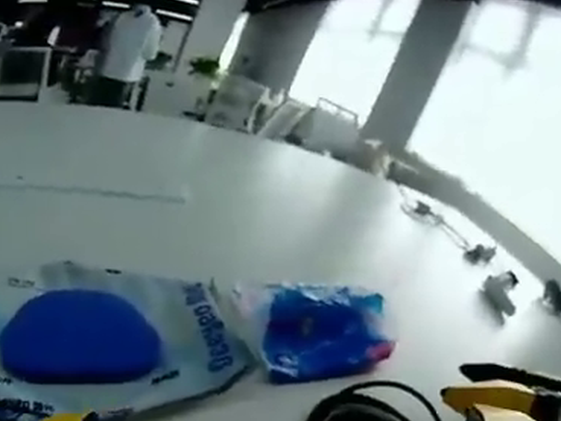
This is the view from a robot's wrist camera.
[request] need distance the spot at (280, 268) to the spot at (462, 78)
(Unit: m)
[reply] I'd say 2.67m.
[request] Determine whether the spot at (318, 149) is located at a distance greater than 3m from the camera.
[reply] no
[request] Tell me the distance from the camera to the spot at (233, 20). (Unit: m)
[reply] I'd estimate 4.90m.
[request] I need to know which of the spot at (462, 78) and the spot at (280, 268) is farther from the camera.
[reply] The spot at (462, 78) is more distant.
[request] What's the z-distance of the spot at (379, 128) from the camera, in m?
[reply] About 2.91m from the camera.
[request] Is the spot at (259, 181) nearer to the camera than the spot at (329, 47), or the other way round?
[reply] Pretty sure it's the spot at (259, 181).
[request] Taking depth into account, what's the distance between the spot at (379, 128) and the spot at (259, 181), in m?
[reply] Looks like 2.60m.
